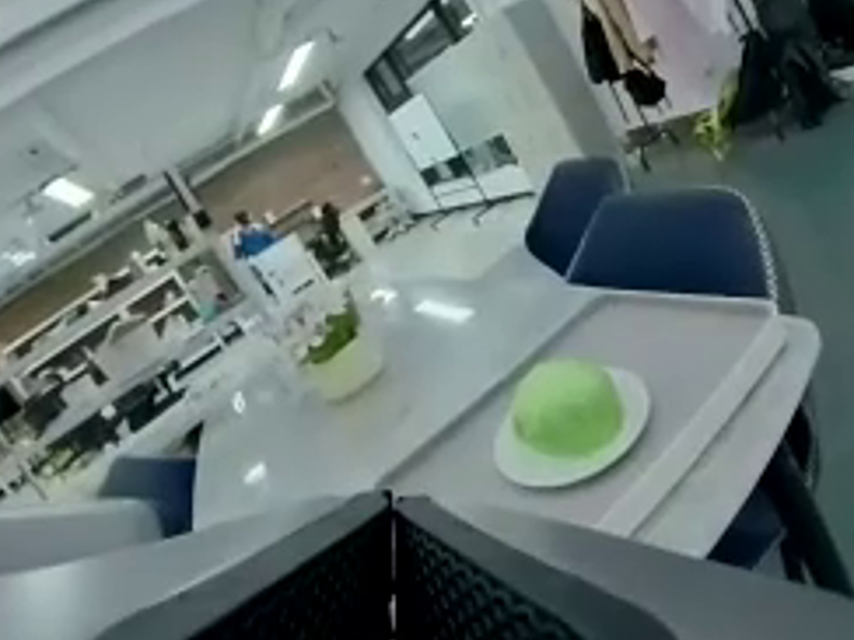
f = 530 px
the vegetable depth (from camera):
43.1 centimetres.
the vegetable grip opening:
9.9 centimetres.
